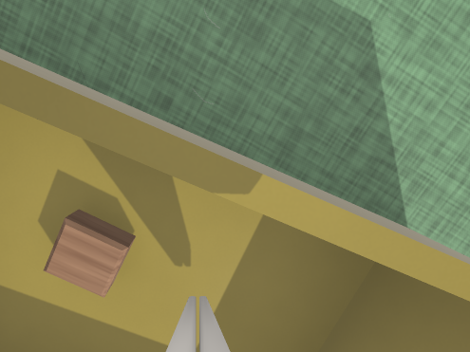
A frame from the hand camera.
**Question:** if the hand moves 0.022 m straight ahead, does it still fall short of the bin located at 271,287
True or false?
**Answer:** False

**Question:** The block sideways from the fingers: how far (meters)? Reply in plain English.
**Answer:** Should be 0.036 m left.

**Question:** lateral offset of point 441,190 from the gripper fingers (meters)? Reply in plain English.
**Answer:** That's 0.089 m right.

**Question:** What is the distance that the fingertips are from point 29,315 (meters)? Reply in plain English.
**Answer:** approx 0.070 m

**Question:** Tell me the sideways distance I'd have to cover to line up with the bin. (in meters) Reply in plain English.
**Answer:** For the bin: 0.029 m right.

